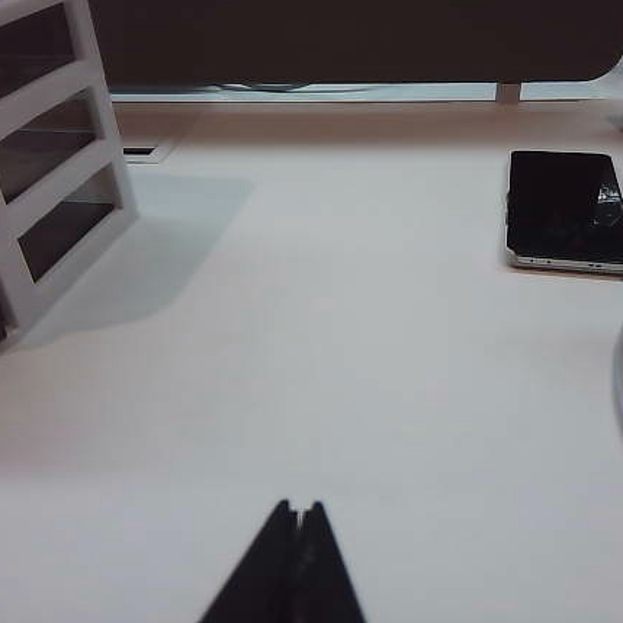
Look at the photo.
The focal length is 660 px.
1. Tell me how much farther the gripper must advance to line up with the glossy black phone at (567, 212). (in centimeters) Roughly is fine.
34
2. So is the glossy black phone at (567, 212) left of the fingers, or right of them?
right
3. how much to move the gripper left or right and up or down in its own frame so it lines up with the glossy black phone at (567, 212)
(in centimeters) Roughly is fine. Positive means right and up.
[14, -12]
